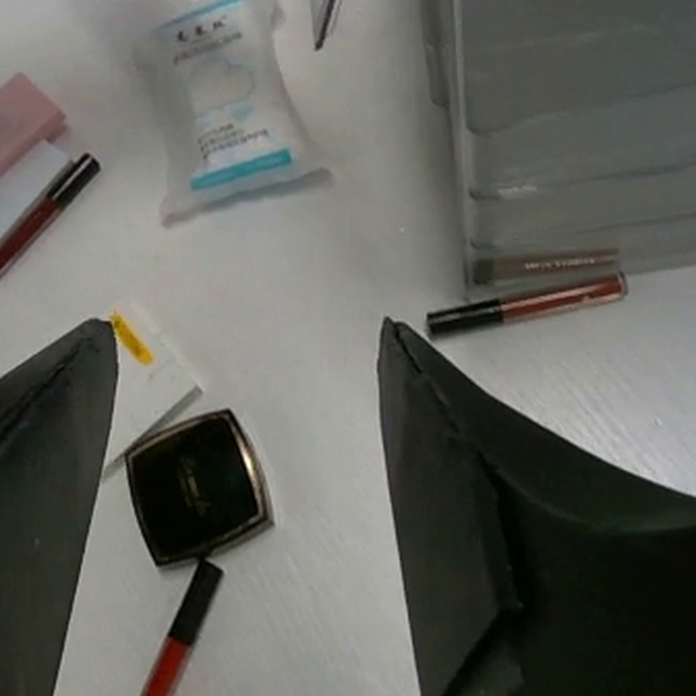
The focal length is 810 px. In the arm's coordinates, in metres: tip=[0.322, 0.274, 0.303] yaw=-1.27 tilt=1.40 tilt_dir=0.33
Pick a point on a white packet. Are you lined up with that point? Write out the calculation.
White packet: pixel (235, 139)
Going straight down, the gripper lands at: (389, 561)
Error right in the picture ~ -0.073 m
Error up in the picture ~ 0.230 m
Picture right, in the arm's axes = (cos(yaw), sin(yaw)) = (cos(-1.27), sin(-1.27)) = (0.296, -0.955)
Picture up, in the arm's axes = (-sin(yaw), cos(yaw)) = (0.955, 0.296)
Move = error right * picture right + error up * picture up = -0.073 * (0.296, -0.955) + 0.230 * (0.955, 0.296) = (0.198, 0.138) m
Target = tip + move = (0.322, 0.274) + (0.198, 0.138) = (0.520, 0.412) m
Distance to move = sqrt(0.198**2 + 0.138**2) = 0.241 m
Lined up (within 0.02 m)? 0.241 >= 0.02, so no
